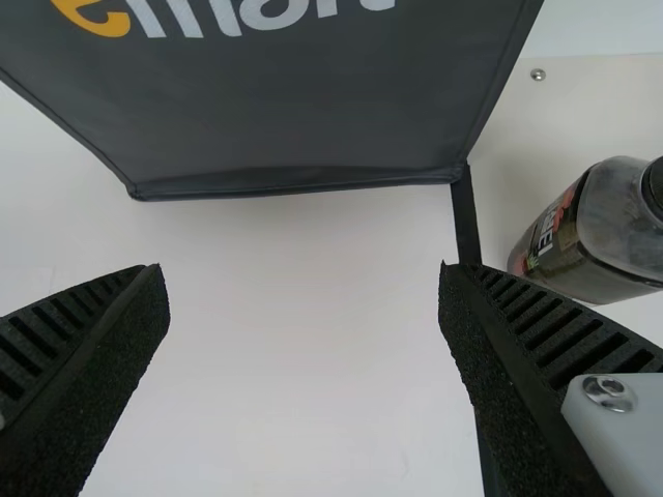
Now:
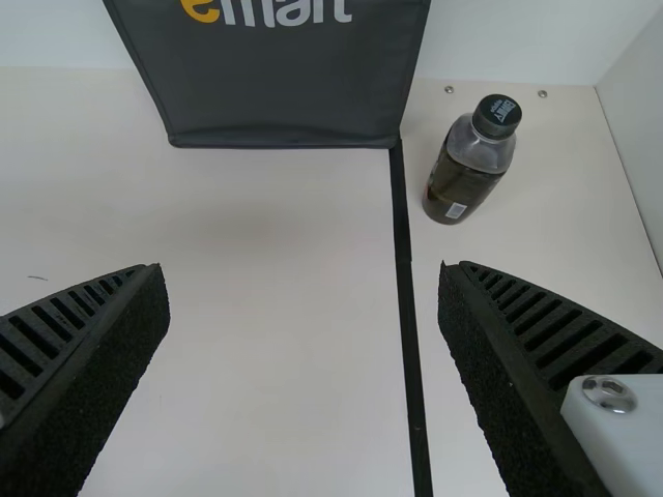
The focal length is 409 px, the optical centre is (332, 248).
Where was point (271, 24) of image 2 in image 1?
[235, 30]
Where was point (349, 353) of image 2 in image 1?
out of view
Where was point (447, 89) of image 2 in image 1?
[534, 74]
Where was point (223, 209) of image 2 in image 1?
[209, 298]
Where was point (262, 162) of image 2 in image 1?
[263, 216]
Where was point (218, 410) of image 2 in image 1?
out of view
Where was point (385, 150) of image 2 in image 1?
[446, 185]
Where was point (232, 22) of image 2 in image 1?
[159, 33]
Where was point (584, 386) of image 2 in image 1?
on the gripper
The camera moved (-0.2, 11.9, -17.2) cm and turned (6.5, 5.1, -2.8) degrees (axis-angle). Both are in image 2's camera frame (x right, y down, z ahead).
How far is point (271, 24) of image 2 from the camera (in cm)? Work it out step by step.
Match in image 1: (235, 30)
Lens distortion: small
Without the rotation = (235, 30) rotated by (-6.5, -5.1, 2.8) degrees = (211, 77)
Shift in x = 211 − 271 = -60 px
Pixels from centre = 211 − 332 = -121 px
Depth = (focal length × move right − pixels from centre × move ahead) / shift = (409 × (-0.2) − (-121) × (-17.2)) / (-60) = (-81.8 − 2081.2) / (-60) = -2163 / (-60) = 36.0 cm
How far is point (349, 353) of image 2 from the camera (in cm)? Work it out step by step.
Match in image 1: out of view, so can't triangulate
Estimated depth ≈ 42.3 cm
